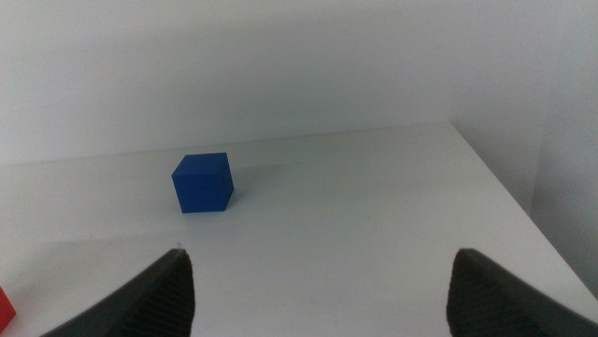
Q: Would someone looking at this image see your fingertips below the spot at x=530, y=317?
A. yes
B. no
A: B. no
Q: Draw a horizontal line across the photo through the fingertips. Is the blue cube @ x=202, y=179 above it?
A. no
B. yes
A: B. yes
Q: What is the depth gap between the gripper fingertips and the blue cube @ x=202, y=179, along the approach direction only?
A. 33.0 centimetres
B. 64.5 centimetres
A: A. 33.0 centimetres
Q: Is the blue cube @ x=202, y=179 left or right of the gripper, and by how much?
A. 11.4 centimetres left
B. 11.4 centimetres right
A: A. 11.4 centimetres left
